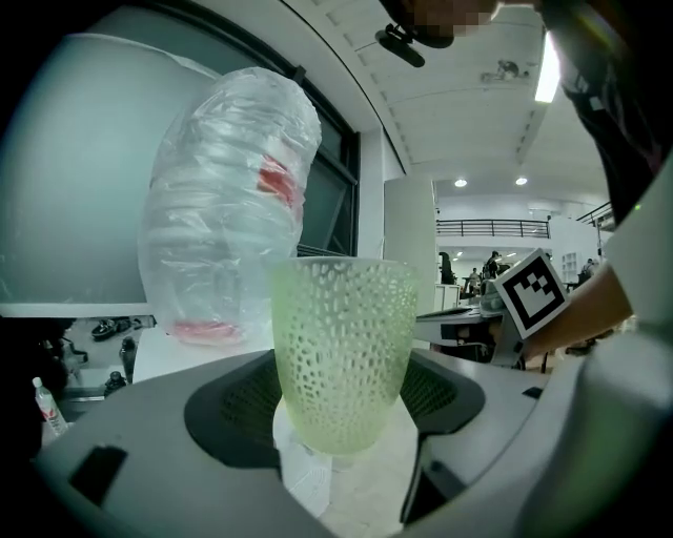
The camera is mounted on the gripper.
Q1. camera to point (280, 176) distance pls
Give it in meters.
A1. 0.194 m.

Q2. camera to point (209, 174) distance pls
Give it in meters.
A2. 0.124 m.

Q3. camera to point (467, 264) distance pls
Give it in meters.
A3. 5.752 m.

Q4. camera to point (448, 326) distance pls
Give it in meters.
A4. 0.155 m.

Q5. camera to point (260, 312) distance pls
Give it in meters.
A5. 0.177 m.

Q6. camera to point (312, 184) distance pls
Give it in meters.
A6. 1.187 m.

